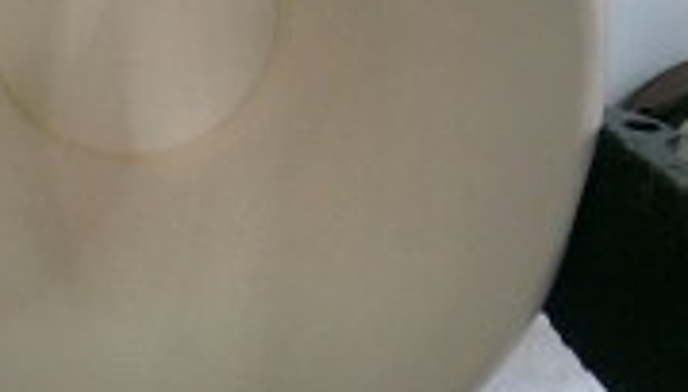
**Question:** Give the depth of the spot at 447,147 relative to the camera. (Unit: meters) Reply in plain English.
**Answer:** From the viewpoint of this photo, the spot at 447,147 is 0.106 meters away.

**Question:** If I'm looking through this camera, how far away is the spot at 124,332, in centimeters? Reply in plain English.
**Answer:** The range from the camera to the spot at 124,332 is 10.0 centimeters.

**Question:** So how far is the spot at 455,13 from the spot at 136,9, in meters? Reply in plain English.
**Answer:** The distance separating the spot at 455,13 and the spot at 136,9 is roughly 0.051 meters.

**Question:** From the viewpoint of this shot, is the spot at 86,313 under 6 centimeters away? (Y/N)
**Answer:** N

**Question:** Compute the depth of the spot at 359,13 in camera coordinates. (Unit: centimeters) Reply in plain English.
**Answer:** Looking through the camera, the spot at 359,13 is about 11.3 centimeters away.

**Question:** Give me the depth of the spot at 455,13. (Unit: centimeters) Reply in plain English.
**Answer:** Looking through the camera, the spot at 455,13 is about 10.2 centimeters away.

